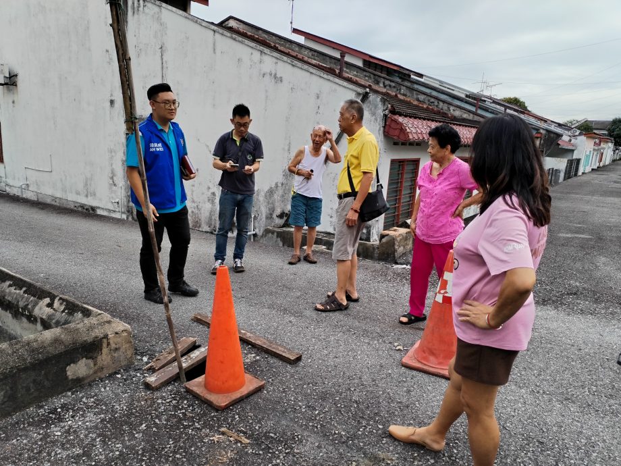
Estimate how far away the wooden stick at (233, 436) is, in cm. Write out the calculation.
Edge pixels: (220, 429), (249, 442)
Real span ~ 18.9 cm
Span in pixels = sqrt((249 - 220)**2 + (442 - 429)**2) = 32 px
Focal length ~ 420 px
Depth = focal length * real span / span in pixels = 420 * 18.9 / 32 = 248.1 cm
